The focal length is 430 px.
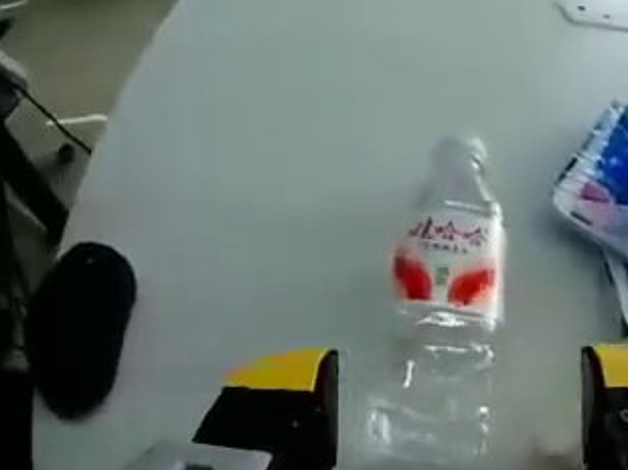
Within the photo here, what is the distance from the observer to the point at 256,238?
9.82 inches

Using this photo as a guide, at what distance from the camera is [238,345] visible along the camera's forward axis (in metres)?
0.217

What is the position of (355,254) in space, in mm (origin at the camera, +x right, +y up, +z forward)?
(23, -11, 238)

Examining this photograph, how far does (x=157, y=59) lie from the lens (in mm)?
355

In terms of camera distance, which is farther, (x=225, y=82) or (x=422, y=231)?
(x=225, y=82)

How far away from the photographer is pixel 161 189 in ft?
0.902

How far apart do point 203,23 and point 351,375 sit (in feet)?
1.143

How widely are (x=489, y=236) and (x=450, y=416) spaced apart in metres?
0.090

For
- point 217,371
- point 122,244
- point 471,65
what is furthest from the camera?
point 471,65

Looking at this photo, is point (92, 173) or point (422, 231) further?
point (92, 173)

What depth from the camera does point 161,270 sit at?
244 mm

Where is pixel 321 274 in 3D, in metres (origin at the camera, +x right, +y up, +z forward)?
(0.003, -0.021, 0.233)

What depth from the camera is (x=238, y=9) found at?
1.286ft

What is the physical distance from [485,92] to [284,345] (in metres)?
0.238

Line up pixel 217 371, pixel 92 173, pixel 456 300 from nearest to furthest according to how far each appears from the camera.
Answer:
pixel 456 300 → pixel 217 371 → pixel 92 173

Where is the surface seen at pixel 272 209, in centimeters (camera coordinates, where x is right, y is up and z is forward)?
(-2.5, 1.5, 25.9)

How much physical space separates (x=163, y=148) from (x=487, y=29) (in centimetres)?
30.9

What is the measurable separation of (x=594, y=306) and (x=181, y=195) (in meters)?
0.259

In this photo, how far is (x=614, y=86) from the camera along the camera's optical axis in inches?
11.70

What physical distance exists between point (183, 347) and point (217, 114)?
16.9cm

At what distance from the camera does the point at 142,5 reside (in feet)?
6.244

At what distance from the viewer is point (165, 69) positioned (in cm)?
34.5

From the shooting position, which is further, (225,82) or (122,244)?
(225,82)
